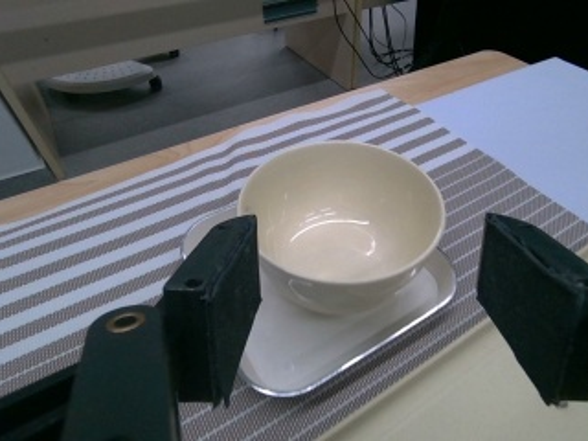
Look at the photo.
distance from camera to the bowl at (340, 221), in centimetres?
I'd say 29.6 centimetres.
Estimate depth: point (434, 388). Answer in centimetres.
Estimated at 21.6 centimetres.
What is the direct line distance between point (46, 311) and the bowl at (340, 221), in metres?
I'd say 0.205 metres.
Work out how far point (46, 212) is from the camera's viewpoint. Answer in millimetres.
That's 361 millimetres.
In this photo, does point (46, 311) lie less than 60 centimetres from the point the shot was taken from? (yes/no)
Yes.
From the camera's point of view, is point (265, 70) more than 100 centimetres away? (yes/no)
Yes.
